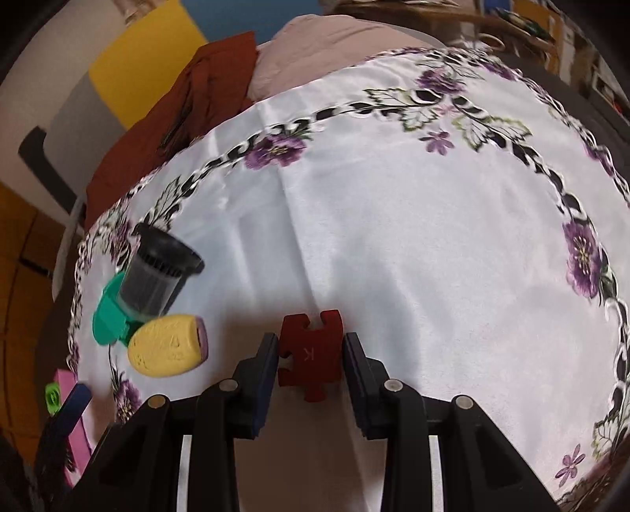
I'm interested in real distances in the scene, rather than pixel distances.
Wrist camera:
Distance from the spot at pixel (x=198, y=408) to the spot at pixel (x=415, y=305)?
11.4 cm
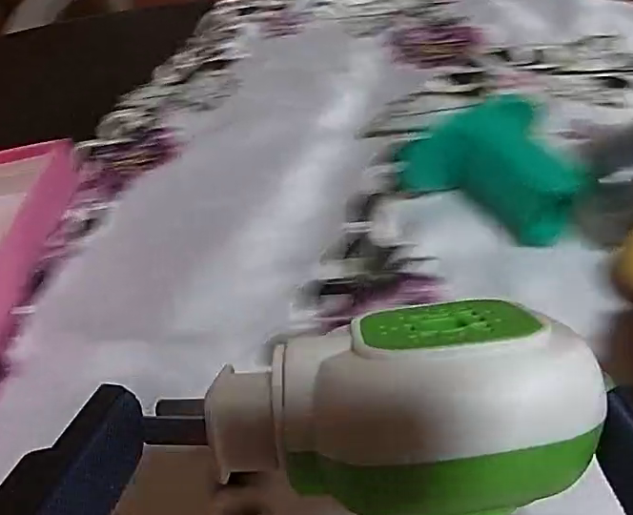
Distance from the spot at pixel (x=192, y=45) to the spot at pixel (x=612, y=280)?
33.4 cm
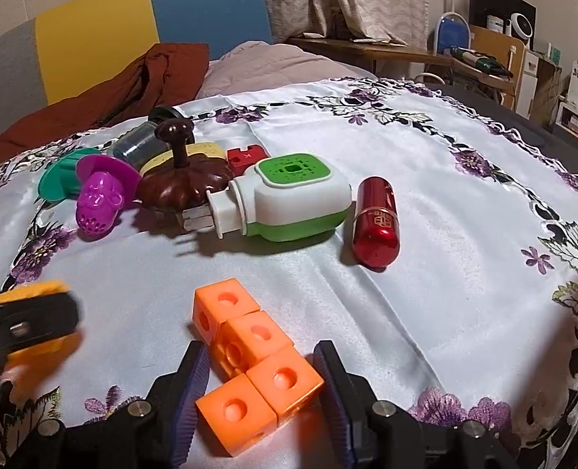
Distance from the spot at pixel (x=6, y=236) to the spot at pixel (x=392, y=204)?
32.5 cm
